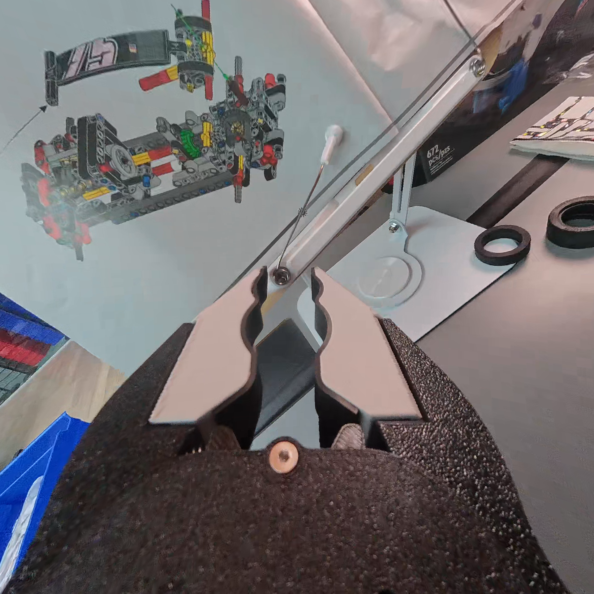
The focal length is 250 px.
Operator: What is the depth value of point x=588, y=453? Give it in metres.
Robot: The depth is 0.157 m.
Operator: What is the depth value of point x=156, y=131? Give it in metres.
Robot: The depth is 0.142 m.
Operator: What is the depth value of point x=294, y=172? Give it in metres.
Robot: The depth is 0.159 m.
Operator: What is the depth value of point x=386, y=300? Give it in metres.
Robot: The depth is 0.286 m.
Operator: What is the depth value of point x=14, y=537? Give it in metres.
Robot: The depth is 0.311 m.
